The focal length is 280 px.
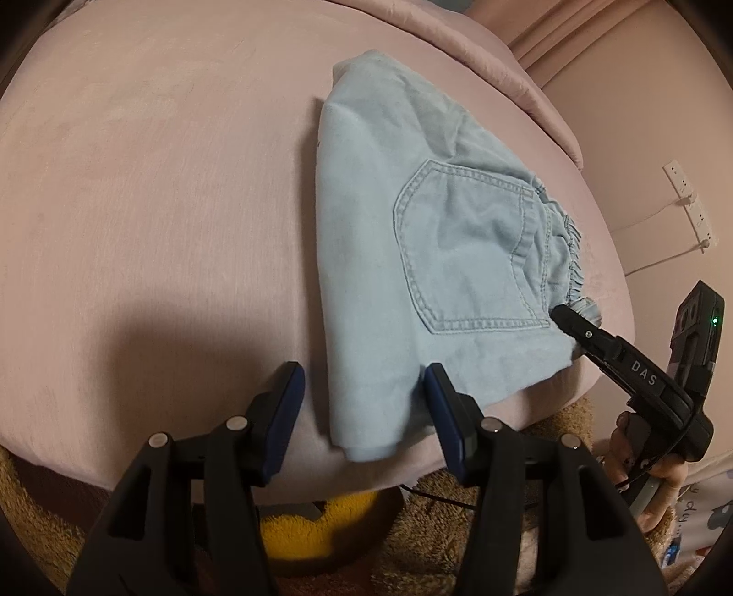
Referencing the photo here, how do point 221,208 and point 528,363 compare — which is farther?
point 528,363

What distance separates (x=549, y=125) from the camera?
23.55 inches

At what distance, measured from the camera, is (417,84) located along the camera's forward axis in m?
0.14

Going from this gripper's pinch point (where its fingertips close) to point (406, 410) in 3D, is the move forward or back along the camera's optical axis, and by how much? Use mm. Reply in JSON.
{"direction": "back", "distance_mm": 22}

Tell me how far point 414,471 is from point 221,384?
0.10m

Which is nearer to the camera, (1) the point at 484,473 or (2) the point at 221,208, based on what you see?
(1) the point at 484,473

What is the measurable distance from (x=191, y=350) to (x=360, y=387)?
0.07 meters

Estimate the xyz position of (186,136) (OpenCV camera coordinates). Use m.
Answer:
(-0.099, -0.090, 0.110)

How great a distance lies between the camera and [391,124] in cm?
13.7

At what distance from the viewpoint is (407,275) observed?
0.441 ft

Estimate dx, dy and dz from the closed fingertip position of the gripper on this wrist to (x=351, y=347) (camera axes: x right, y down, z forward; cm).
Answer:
(-0.6, -1.8, -2.6)

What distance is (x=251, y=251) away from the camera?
0.11 metres

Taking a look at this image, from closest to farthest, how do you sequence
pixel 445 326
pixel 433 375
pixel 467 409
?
pixel 467 409
pixel 433 375
pixel 445 326

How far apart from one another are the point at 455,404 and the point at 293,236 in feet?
0.32

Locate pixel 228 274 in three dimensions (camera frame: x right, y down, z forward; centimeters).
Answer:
(-5.6, -1.1, 10.3)

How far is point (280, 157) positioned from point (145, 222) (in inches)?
3.17

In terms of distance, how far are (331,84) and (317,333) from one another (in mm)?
212

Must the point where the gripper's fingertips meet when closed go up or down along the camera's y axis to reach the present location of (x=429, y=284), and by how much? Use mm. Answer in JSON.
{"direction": "up", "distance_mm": 43}

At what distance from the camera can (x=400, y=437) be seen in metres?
0.10

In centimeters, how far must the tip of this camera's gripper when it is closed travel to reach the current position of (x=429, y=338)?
3.5

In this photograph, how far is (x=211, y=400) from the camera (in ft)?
0.28

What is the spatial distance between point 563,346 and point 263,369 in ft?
0.63

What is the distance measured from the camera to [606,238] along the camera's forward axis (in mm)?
570

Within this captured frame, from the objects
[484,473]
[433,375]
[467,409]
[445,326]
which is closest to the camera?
[484,473]

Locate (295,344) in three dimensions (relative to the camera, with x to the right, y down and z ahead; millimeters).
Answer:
(-29, 17, 108)

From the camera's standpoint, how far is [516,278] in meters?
0.18
